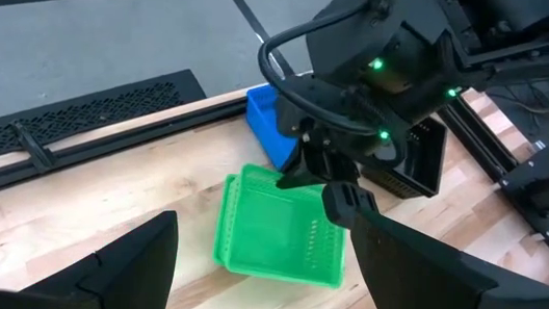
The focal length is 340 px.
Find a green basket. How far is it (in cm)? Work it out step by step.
Location: (278, 239)
Opposite edges: (219, 215), (343, 233)
Apparent size = sqrt((343 - 219)^2 + (233 - 215)^2) = 125 px
Real size: about 15.4 cm
Distance = focal length * real size / apparent size = 340 * 15.4 / 125 = 41.9 cm
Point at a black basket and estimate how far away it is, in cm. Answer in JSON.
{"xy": [410, 180], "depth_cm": 50.9}
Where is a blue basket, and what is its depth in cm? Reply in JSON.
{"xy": [257, 116], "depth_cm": 50.3}
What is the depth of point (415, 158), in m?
0.605
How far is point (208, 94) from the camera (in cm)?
167.0
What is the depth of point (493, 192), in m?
0.638
